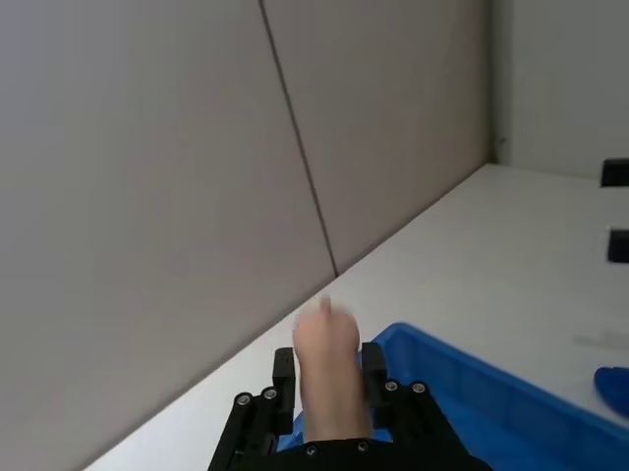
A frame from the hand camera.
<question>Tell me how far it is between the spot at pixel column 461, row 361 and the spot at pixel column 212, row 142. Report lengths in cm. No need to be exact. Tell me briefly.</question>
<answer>32 centimeters or so.</answer>
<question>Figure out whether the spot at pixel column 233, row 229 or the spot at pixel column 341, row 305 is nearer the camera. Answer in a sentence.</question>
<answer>The closer one is the spot at pixel column 233, row 229.</answer>
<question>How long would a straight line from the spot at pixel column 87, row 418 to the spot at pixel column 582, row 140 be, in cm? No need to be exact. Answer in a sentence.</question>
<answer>The distance is about 78 centimeters.</answer>
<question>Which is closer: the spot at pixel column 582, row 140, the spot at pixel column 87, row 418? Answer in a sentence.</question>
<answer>The spot at pixel column 87, row 418 is nearer the lens.</answer>
